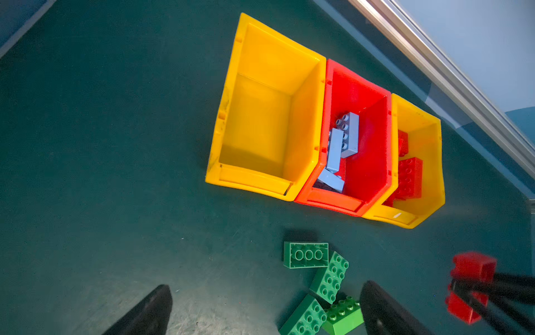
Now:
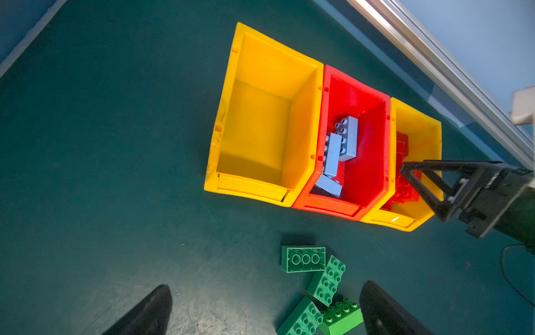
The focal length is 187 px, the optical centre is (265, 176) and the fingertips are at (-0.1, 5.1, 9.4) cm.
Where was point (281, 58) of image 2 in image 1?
[284, 51]
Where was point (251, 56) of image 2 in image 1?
[254, 48]
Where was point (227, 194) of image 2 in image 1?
[229, 186]
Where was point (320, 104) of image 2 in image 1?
[323, 96]
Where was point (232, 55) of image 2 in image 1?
[236, 44]
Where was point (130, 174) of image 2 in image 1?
[129, 165]
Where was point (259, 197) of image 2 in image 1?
[262, 190]
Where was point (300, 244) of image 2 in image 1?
[302, 240]
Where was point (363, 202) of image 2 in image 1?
[366, 197]
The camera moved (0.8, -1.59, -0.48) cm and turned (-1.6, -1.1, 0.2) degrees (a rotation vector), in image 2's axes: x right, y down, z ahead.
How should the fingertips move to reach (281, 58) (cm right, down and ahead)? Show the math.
Match in image 1: (284, 51)
Lens distortion: small
With the camera's turn undone = (284, 51) rotated by (1.6, 1.1, -0.2) degrees = (288, 43)
Shift in y = 43 - 58 = -15 px
Pixels from centre = 43 - 176 = -133 px
Depth = (focal length * move down - pixels from centre * move ahead) / shift = (187 * (-1.59) - (-133) * (-0.48)) / (-15) = (-297.33 - 63.84) / (-15) = -361.17 / (-15) = 24.1 cm
Right of the camera ≈ 2.1 cm
Down from the camera ≈ -14.2 cm
From the fingertips = (right, down, depth) - fingertips = (2.1, -14.2, 24.1) - (-0.1, 5.1, 9.4) = (2.2, -19.3, 14.7) cm
Is that point where the fingertips would close? no
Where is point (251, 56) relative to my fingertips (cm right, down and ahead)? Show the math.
Match in image 1: (254, 48)
Lens distortion: small, but non-square pixels can throw off triangulation
Estimated depth ≈ 25.2 cm
Right of the camera ≈ -1.9 cm
Down from the camera ≈ -15.1 cm
From the fingertips = (right, down, depth) - fingertips = (-1.9, -15.1, 25.2) - (-0.1, 5.1, 9.4) = (-1.8, -20.2, 15.8) cm
Is that point where the fingertips would close? no
